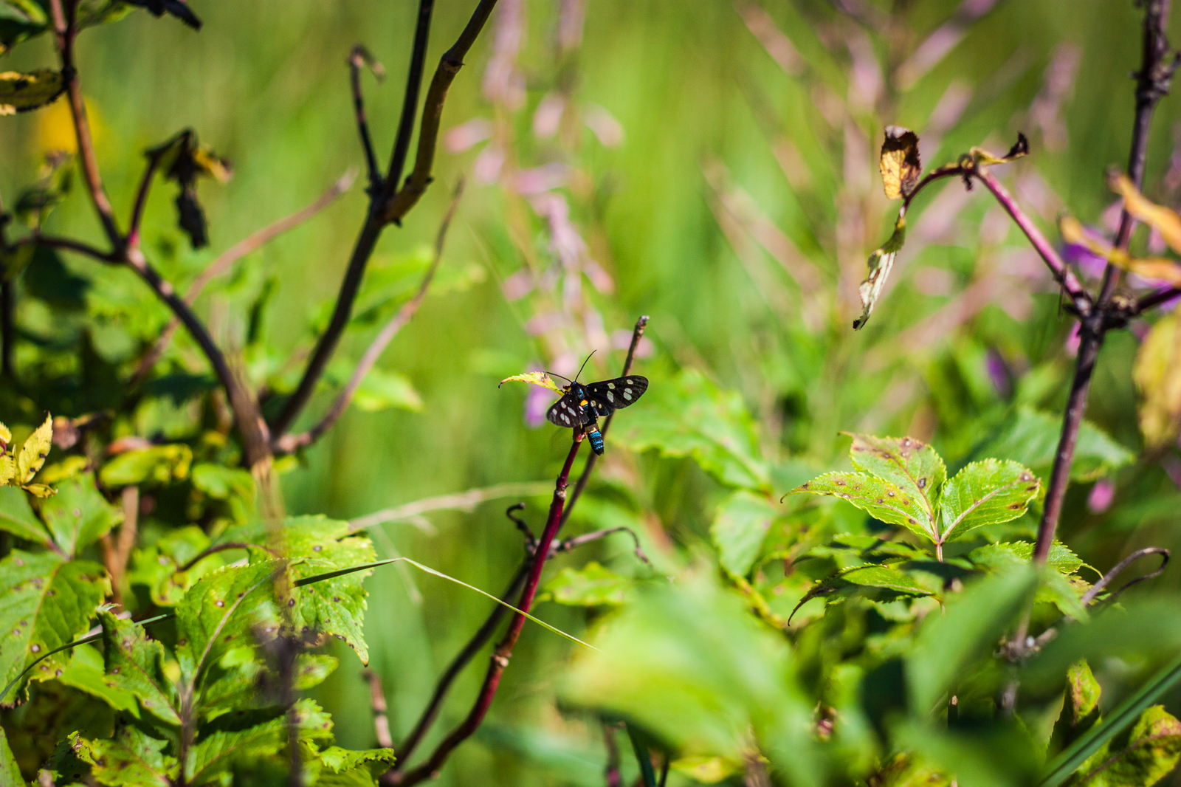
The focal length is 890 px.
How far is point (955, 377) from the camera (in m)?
0.532
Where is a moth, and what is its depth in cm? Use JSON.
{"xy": [594, 403], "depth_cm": 29.9}
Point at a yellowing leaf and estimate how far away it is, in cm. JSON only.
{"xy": [880, 271], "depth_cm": 25.6}
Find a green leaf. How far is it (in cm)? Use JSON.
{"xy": [1043, 446], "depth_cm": 36.7}
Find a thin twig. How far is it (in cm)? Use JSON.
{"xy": [503, 645], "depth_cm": 29.5}
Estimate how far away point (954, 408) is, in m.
0.523
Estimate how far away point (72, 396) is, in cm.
39.0
